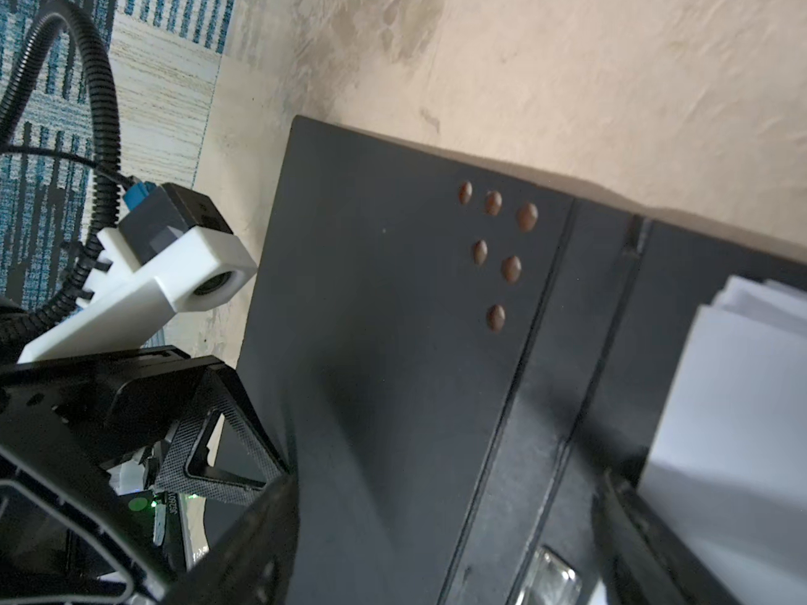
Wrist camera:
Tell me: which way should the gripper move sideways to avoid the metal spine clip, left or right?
left

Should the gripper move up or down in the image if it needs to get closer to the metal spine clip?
down

